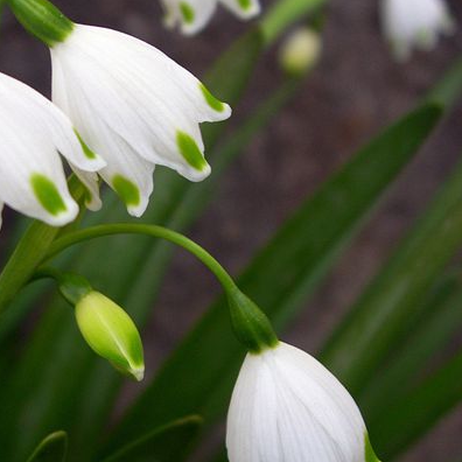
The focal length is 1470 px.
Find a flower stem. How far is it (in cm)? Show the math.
Position in the image: (237, 300)
Edges: (69, 232), (277, 337)
Size in pixels = sqrt((277 - 69)^2 + (337 - 232)^2) = 233 px
Actual size: about 2.0 cm
Distance from the camera = focal length * actual size / size in pixels = 1470 * 2.0 / 233 = 12.6 cm
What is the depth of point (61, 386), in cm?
18.4
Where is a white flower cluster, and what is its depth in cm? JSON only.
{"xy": [23, 137], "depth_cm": 11.6}
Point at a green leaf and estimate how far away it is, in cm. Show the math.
Position in the image: (279, 275)
Edges: (116, 443), (431, 107)
Size in pixels = sqrt((431 - 116)^2 + (443 - 107)^2) = 461 px
Actual size: about 5.6 cm
Distance from the camera = focal length * actual size / size in pixels = 1470 * 5.6 / 461 = 17.9 cm
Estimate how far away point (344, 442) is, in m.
0.127
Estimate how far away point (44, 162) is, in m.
0.116
